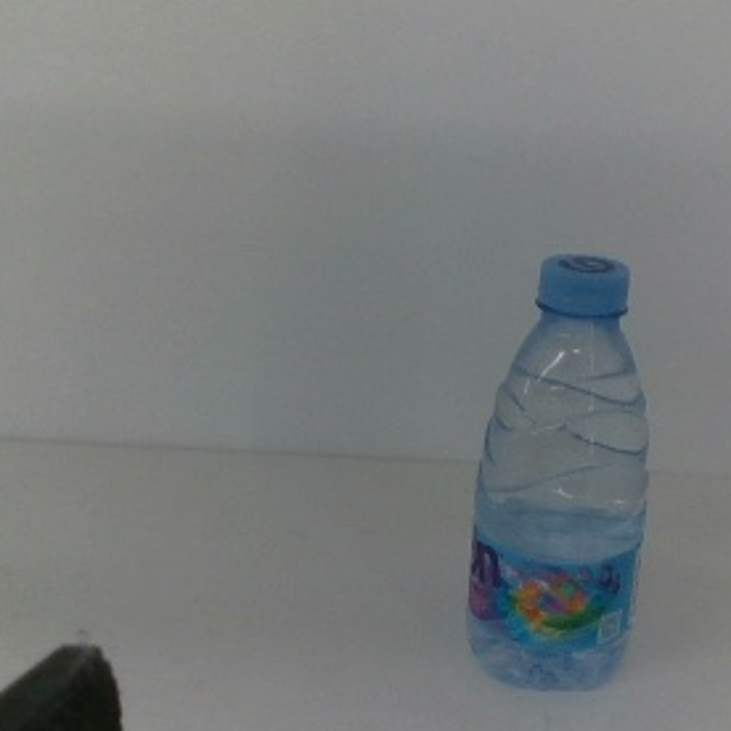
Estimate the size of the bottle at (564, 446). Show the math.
True size ≈ 16.4 cm
Opposite edges: (546, 686), (579, 258)
Size in pixels = √((579 - 546)² + (686 - 258)²) = 429 px
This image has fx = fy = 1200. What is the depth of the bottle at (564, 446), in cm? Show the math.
Depth = focal length × true size / size in pixels = 1200 × 16.4 / 429 = 45.9 cm
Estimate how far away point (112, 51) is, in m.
0.577
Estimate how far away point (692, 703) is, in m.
0.479
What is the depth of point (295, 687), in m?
0.474
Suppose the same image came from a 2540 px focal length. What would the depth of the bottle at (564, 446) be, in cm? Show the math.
Depth = focal length × true size / size in pixels = 2540 × 16.4 / 429 = 97.1 cm
